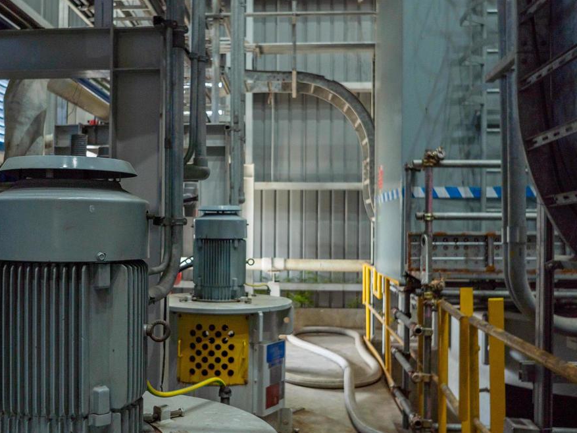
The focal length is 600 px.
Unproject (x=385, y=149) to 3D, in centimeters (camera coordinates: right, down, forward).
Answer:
(131, -91, 845)

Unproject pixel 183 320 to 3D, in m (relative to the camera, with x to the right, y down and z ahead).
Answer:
(-0.74, 0.74, 4.22)

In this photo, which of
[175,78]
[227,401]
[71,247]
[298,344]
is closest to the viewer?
[71,247]

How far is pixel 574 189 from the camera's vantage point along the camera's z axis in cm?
296

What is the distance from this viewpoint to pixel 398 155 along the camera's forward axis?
294 inches

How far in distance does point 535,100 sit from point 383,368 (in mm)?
4605

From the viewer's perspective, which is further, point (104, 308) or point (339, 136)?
point (339, 136)

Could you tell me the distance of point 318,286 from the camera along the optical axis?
1126 cm

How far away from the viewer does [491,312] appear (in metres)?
2.92

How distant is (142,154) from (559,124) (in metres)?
2.20

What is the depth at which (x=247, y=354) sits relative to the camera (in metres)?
4.21

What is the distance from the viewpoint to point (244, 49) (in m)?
8.75

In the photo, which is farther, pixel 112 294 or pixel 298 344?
pixel 298 344

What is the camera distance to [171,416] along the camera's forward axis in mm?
1846

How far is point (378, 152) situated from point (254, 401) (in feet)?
18.5

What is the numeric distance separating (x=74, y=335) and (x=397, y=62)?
676 cm

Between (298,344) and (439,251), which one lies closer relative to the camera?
(439,251)

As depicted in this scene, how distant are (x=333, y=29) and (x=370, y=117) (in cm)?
284

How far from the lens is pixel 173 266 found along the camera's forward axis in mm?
3368

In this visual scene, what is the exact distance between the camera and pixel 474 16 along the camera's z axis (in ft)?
23.3

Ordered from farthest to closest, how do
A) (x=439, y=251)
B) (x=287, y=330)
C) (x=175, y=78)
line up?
(x=439, y=251)
(x=287, y=330)
(x=175, y=78)

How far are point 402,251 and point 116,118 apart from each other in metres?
3.26

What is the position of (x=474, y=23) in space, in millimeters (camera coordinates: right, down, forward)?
(2104, -2195, 7109)
